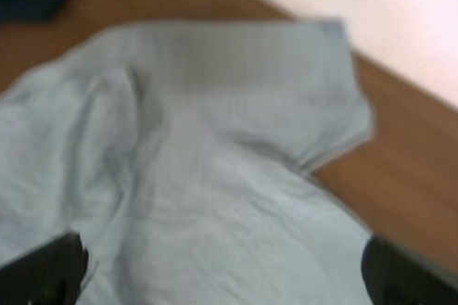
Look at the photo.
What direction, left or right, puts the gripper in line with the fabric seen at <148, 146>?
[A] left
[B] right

[A]

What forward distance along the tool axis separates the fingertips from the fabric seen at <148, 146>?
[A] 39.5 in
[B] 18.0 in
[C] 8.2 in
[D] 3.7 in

[C]

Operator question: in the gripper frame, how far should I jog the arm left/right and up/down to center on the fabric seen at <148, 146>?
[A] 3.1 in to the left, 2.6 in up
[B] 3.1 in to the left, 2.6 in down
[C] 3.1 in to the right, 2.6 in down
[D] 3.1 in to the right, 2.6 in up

[B]

